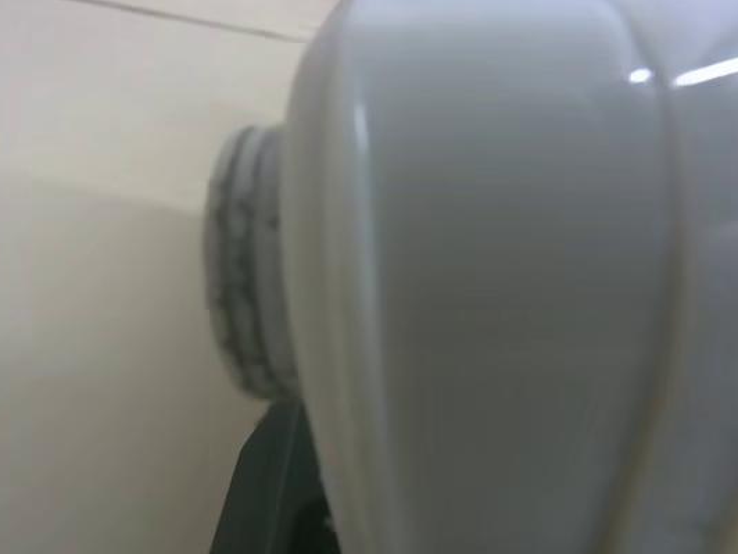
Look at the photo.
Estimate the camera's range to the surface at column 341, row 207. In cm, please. Maybe 5.1 centimetres.
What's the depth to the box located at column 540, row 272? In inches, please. Estimated at 1.9 inches.
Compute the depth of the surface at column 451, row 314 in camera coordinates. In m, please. The surface at column 451, row 314 sits about 0.050 metres away.
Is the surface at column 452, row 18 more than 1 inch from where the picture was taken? yes
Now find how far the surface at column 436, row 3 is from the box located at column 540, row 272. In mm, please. About 36 millimetres apart.
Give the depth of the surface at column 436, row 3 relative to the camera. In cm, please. It's 6.4 centimetres away.
